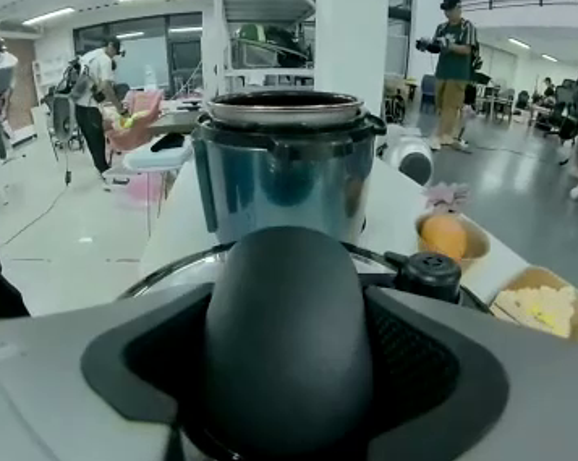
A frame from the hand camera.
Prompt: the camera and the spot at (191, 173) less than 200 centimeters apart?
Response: Yes

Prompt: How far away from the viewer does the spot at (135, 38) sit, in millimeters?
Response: 3965 millimeters

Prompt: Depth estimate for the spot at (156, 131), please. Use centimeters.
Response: 164.6 centimeters

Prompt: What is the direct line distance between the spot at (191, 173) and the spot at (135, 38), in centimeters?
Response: 626.6 centimeters

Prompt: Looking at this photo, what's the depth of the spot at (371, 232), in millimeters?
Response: 414 millimeters

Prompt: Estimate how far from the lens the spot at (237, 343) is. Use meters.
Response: 0.088 meters

